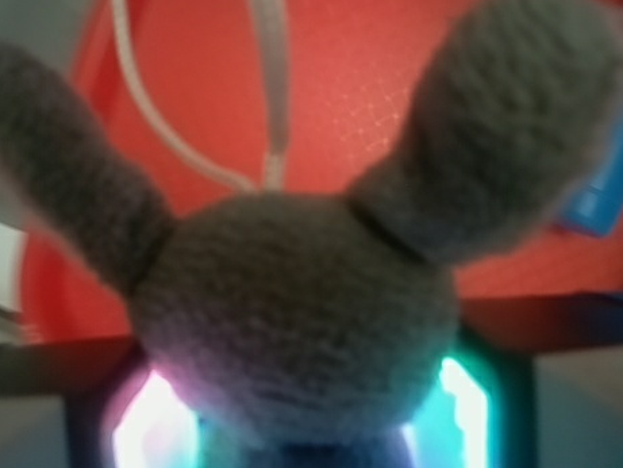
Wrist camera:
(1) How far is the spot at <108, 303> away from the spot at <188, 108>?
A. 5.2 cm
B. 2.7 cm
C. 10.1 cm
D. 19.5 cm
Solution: C. 10.1 cm
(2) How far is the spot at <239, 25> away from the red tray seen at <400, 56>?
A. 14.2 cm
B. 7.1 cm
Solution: B. 7.1 cm
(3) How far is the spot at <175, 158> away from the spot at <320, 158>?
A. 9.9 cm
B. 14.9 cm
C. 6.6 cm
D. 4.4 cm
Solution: C. 6.6 cm
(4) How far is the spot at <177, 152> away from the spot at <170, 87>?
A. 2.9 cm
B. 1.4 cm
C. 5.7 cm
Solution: A. 2.9 cm
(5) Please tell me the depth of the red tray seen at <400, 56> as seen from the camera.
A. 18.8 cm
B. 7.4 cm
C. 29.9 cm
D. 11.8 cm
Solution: A. 18.8 cm
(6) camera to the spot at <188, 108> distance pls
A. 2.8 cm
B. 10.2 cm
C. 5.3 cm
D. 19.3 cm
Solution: D. 19.3 cm
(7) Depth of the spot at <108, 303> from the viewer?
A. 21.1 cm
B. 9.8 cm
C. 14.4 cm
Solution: A. 21.1 cm
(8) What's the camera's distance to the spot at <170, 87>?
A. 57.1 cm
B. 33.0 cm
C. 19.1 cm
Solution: C. 19.1 cm
